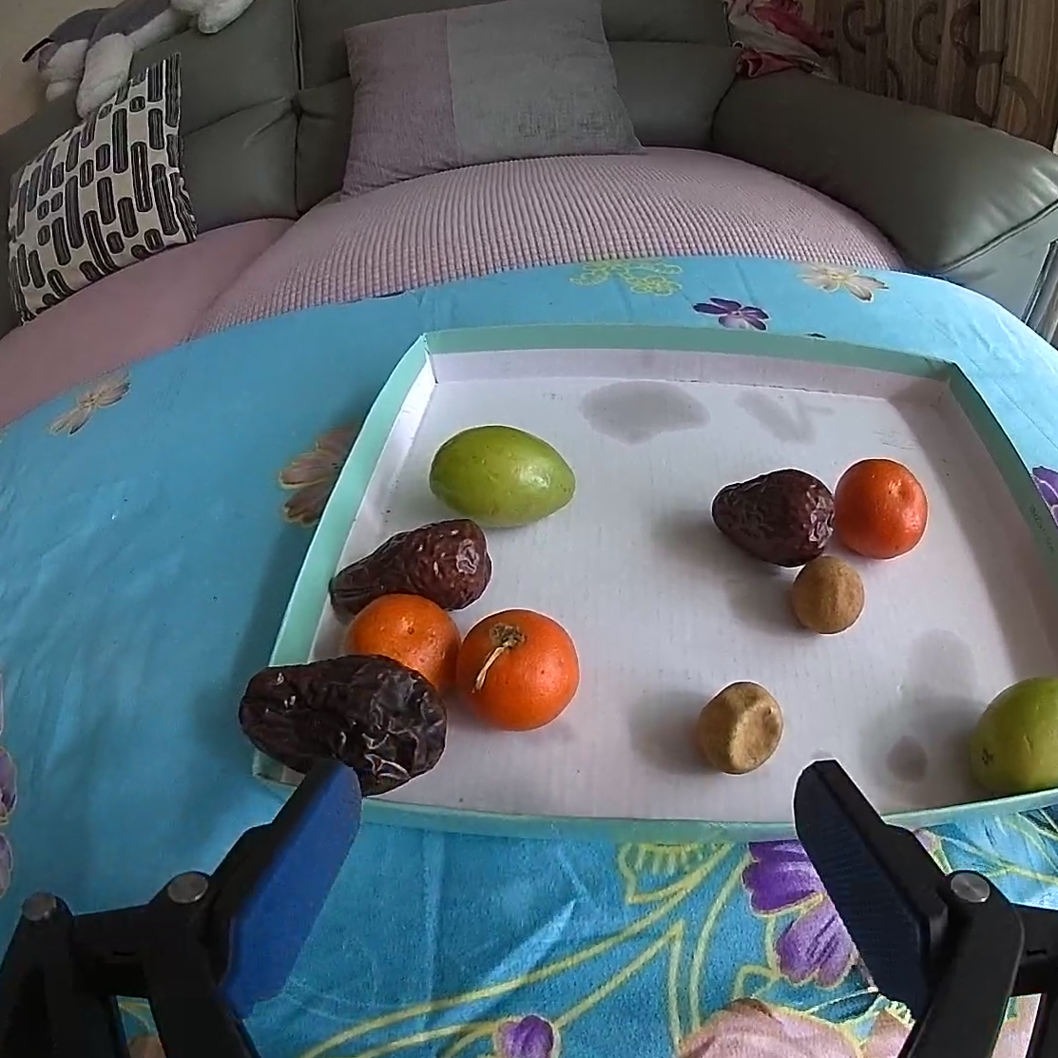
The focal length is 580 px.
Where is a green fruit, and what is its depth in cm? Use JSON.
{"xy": [493, 474], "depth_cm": 20.2}
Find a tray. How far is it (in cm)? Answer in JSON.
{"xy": [658, 418], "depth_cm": 26.7}
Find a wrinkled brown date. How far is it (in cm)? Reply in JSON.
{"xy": [373, 715], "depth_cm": 13.4}
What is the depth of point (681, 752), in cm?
17.3
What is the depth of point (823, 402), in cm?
27.4
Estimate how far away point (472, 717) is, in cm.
18.2
